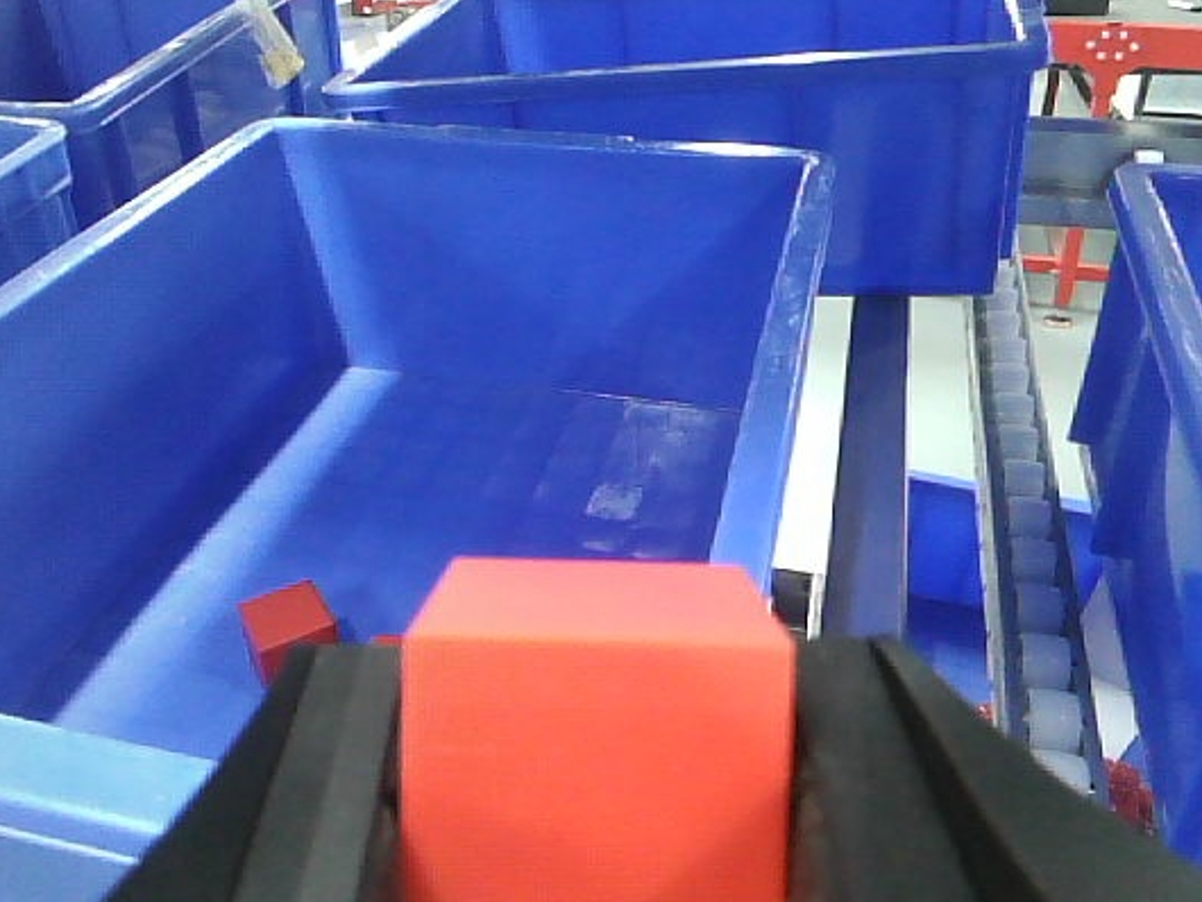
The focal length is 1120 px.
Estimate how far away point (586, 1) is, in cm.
101.7
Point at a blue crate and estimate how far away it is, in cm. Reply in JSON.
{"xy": [543, 359], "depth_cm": 71.3}
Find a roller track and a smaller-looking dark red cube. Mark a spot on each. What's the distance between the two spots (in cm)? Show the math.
Roller track: at (1044, 588), depth ≈ 57.7 cm
Smaller-looking dark red cube: at (286, 626), depth ≈ 50.8 cm
Offset across the image ≈ 36.9 cm
Depth offset = 57.7 − 50.8 = 6.9 cm
Total distance = √(offset across the image² + depth offset²) = √(36.9² + 6.9²) = 37.5 cm
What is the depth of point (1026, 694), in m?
0.52
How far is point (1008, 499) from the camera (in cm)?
63.6
